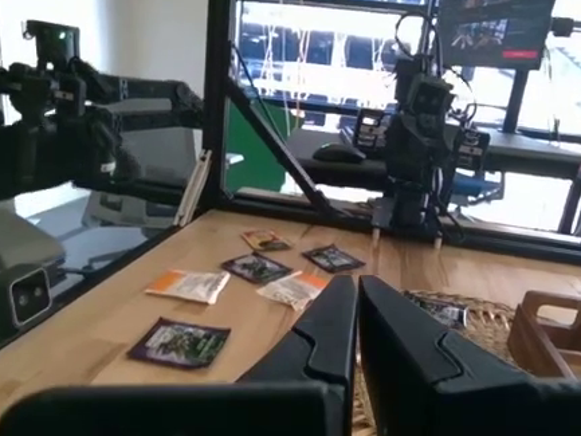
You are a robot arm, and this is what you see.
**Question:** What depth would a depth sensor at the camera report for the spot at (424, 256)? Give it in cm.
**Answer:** ~68.3 cm.

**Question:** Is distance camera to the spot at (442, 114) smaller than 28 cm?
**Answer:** No.

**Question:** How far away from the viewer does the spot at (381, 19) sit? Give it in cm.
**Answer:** ~317.9 cm.

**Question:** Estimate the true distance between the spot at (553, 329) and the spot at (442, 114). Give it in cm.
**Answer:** ~31.4 cm.

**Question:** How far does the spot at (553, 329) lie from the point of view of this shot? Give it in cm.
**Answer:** ~40.7 cm.

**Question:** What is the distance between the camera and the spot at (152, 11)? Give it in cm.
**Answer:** ~325.2 cm.

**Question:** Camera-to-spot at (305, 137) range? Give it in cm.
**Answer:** ~121.9 cm.

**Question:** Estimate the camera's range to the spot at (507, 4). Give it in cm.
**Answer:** ~106.0 cm.

